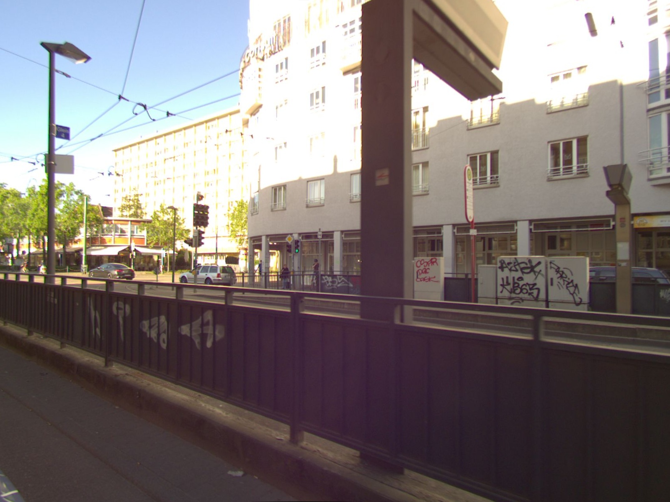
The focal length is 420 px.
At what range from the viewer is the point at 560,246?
20.3 m

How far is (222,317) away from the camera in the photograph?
1181 cm

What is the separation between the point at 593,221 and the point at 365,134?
17.5 m

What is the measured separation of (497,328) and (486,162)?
37.7ft

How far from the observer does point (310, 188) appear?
85.6 ft

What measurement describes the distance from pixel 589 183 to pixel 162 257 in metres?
59.9

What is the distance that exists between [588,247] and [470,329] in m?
12.7

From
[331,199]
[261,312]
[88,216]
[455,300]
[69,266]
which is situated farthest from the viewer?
[69,266]

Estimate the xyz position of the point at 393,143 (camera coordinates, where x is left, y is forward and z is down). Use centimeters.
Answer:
(-33, 238, -59)

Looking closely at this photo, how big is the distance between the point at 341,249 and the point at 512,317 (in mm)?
14719

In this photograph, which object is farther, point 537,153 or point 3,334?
point 537,153

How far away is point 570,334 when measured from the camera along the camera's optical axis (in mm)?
9058

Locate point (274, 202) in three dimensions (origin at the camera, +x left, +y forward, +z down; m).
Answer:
(4.11, 28.03, -3.17)

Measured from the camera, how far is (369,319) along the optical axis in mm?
11803

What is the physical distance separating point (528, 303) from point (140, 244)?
62643mm

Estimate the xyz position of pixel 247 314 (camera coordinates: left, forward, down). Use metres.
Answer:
(2.74, 12.82, 1.93)

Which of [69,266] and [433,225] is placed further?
[69,266]

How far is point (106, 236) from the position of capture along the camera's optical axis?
61.9 meters

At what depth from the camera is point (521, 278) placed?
11140 mm

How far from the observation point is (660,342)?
8181mm

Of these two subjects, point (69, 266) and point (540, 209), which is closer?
point (540, 209)

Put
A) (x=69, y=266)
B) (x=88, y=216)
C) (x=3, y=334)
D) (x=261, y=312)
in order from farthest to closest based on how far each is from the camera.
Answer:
(x=69, y=266) > (x=88, y=216) > (x=261, y=312) > (x=3, y=334)

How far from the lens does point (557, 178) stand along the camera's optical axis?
17674 mm
